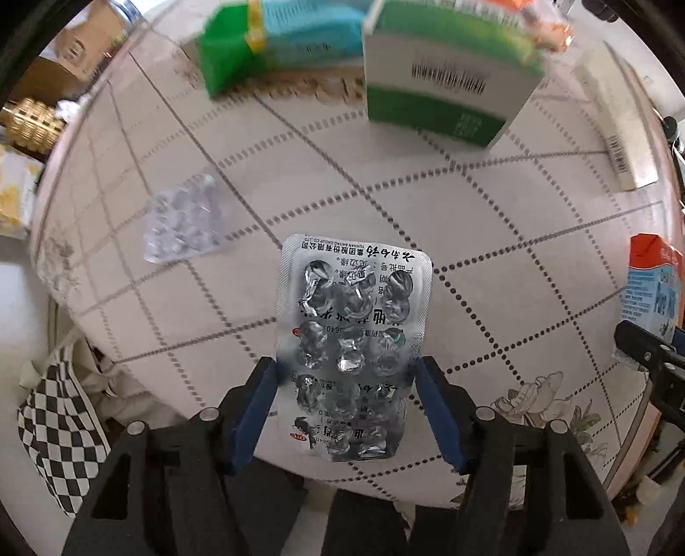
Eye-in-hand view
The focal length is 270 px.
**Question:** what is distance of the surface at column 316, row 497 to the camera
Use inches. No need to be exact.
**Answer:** 29

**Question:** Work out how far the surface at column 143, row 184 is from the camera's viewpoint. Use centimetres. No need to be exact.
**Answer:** 18

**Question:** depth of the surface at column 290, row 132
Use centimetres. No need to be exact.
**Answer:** 16

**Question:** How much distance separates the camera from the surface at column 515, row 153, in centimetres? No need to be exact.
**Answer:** 14

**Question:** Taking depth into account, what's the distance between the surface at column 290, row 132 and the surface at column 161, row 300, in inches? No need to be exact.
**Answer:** 6

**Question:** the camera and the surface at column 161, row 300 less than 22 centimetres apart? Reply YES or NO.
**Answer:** YES

